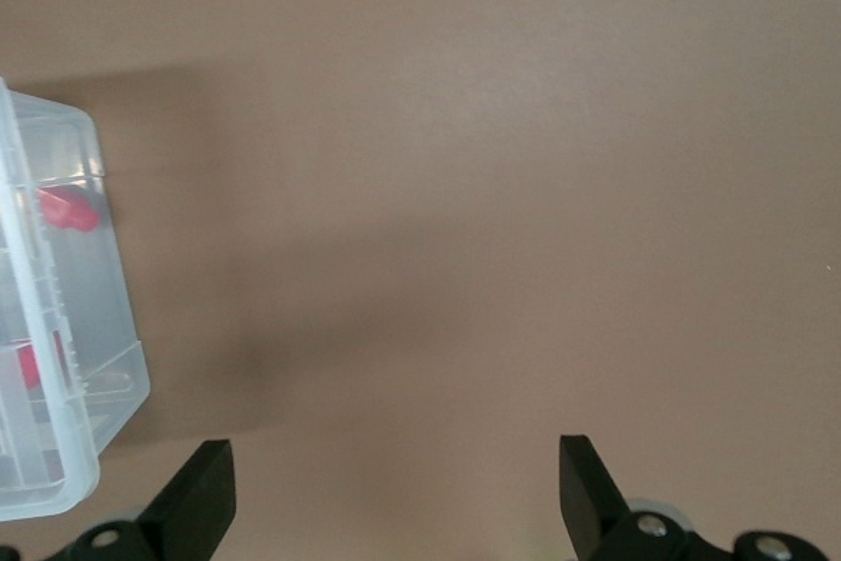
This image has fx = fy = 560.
State the distance between the gripper fingertips and the box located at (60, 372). Answer in a sentence. The box is located 16.9 inches from the end effector's fingertips.
